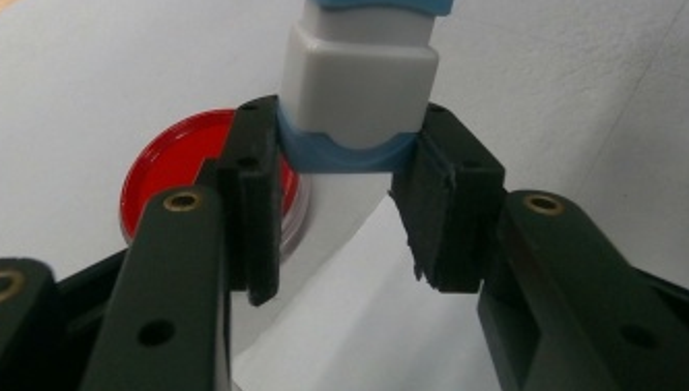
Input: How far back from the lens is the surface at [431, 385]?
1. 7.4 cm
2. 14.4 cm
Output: 2
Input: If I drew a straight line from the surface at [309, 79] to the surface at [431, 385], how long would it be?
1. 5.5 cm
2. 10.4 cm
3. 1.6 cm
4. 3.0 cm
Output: 2
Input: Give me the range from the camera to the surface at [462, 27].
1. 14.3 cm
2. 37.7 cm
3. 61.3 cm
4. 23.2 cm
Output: 4
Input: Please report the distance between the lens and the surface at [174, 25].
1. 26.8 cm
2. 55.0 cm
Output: 1
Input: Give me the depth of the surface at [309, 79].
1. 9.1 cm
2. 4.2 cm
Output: 1
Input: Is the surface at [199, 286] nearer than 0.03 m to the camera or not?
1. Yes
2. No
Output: 2
